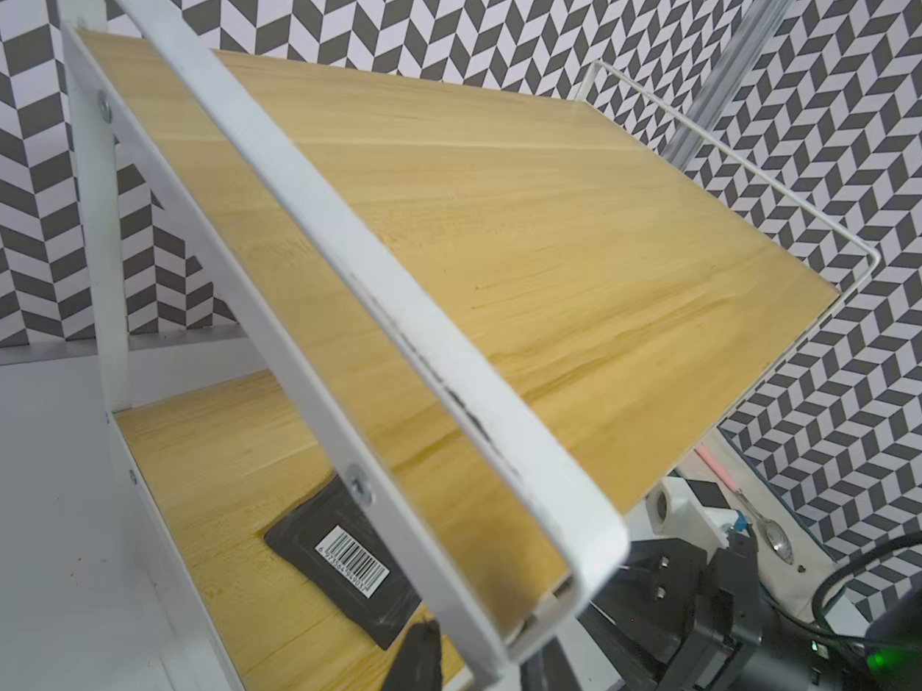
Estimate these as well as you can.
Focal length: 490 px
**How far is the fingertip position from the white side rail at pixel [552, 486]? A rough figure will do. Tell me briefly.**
4 cm away.

